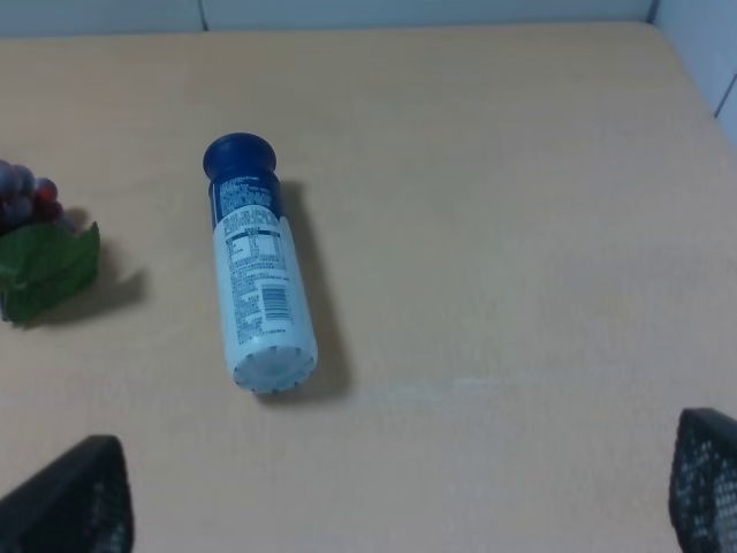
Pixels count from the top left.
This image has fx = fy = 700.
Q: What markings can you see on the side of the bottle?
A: The bottle has dense dark printed text and a barcode on its side.
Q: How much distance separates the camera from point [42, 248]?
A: The depth is 0.401m.
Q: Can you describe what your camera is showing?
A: A blue and white bottle lies on a light wooden table, with a bunch of grapes and a green leaf at the left edge and two dark gripper fingers at the bottom corners.
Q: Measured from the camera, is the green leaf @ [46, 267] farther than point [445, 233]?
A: no
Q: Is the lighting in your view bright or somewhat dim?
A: The lighting is somewhat dim, with soft shadows falling on the table.
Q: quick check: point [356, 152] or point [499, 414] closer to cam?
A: Closer: point [499, 414]
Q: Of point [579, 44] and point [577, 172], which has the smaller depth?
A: The nearer one is point [577, 172].
